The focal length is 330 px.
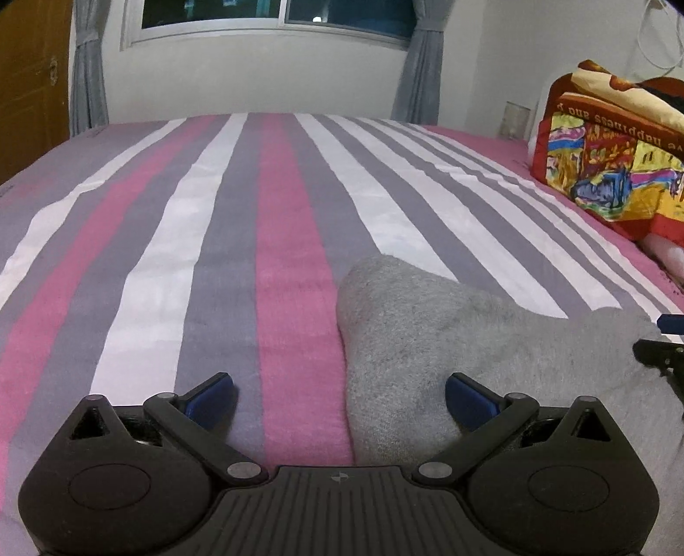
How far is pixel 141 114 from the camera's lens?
1.335 m

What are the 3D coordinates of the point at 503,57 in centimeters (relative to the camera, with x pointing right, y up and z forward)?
(94.7, 132.1, 142.6)

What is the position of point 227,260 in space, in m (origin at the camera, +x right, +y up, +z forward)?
(-0.088, 0.014, 0.241)

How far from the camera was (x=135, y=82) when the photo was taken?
121.9 centimetres

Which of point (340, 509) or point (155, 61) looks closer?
point (340, 509)

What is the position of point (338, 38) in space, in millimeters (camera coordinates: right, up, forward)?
(-20, 1338, 1457)

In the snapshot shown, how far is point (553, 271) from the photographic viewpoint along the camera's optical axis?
0.299m

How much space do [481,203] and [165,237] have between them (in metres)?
0.397

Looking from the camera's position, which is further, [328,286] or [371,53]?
[371,53]

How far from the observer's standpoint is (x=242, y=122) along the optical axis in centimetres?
78.7

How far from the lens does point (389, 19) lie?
1463mm

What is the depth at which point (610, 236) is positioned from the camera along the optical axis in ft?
1.545

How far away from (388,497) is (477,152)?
95.1 centimetres

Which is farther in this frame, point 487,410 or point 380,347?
point 380,347

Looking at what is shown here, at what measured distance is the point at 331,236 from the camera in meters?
0.289

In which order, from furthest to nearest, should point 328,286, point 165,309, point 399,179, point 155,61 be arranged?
point 155,61
point 399,179
point 328,286
point 165,309

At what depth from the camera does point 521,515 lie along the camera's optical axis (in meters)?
0.040

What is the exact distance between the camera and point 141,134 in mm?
665

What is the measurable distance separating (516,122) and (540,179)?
0.946 metres

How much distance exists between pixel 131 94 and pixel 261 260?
173.9cm

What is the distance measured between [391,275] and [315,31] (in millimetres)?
1827

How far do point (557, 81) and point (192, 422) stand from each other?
1.637 metres

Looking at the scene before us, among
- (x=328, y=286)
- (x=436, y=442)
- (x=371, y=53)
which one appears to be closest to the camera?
(x=436, y=442)
